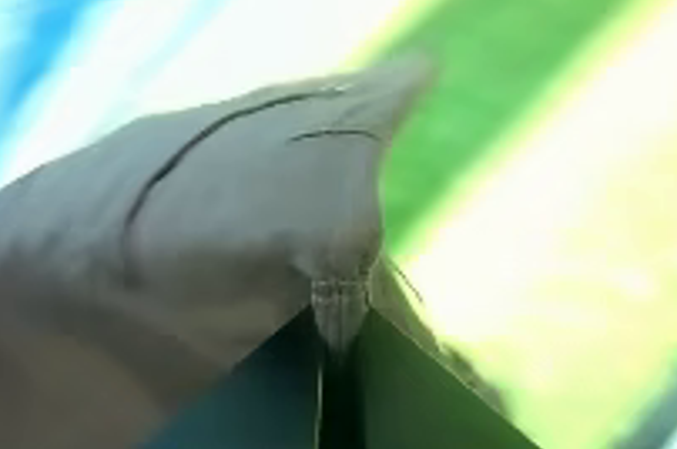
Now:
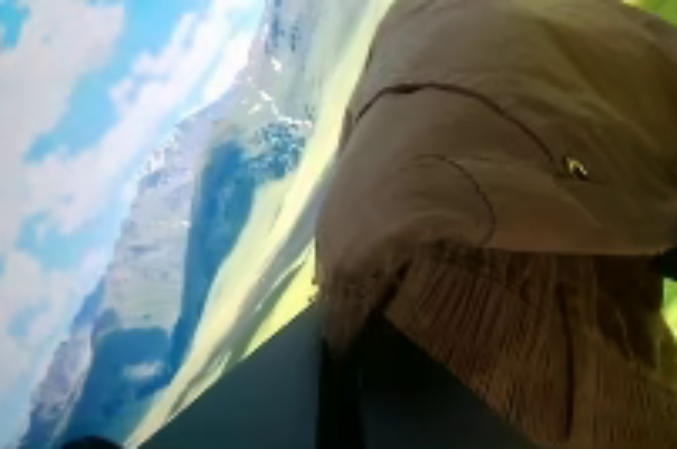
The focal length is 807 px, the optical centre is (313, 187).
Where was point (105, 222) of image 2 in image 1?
out of view
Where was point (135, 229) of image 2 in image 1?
out of view
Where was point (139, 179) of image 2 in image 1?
out of view
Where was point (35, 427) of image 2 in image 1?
out of view
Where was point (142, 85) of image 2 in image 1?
out of view
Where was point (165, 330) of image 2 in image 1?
out of view
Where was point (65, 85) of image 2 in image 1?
out of view
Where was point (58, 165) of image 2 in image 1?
out of view
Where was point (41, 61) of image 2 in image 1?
out of view
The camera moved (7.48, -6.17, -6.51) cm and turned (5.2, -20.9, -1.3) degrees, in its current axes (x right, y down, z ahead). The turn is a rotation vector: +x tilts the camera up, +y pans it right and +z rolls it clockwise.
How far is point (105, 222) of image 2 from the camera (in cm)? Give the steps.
Same point in image 1: out of view, so can't triangulate
Depth by eye ≈ 71.5 cm
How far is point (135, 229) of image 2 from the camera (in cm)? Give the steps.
Same point in image 1: out of view, so can't triangulate
Depth by eye ≈ 69.6 cm
